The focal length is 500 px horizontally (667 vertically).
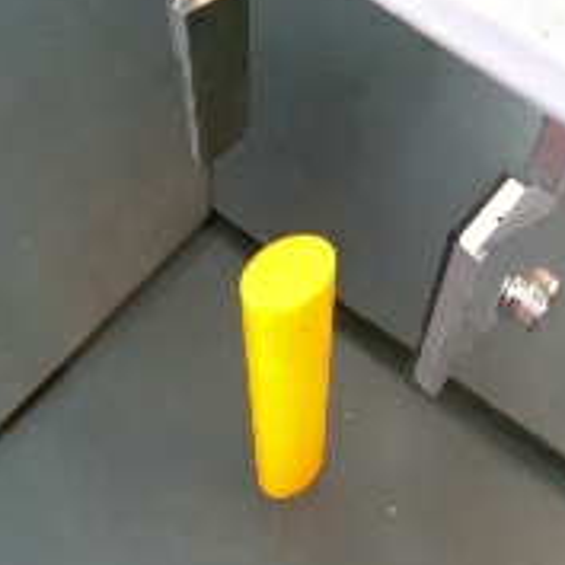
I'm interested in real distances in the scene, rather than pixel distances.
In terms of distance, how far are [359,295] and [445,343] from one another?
160mm

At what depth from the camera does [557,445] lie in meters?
0.23

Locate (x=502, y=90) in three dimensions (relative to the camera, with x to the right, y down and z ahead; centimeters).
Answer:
(10.9, -7.1, 25.2)

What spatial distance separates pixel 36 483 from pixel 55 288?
0.254 ft

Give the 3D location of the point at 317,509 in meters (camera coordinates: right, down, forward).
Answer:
(0.016, 0.079, 0.228)

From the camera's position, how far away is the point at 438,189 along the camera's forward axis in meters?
0.26

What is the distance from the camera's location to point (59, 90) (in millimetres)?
279

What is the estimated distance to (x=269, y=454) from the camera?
21.0 cm

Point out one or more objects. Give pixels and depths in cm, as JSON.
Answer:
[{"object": "peg", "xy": [288, 368], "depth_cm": 17.5}]

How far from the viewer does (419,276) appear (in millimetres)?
263

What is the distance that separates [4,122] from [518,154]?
10.21 inches

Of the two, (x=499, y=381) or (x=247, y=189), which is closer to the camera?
(x=499, y=381)

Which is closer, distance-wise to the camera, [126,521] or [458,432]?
[126,521]

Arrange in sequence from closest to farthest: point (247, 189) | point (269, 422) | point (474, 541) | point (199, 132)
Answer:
point (199, 132), point (269, 422), point (474, 541), point (247, 189)

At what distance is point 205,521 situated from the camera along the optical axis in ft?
0.74

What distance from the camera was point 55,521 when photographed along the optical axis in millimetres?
227

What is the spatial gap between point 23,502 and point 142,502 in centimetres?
5.7

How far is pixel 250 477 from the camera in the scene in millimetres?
237
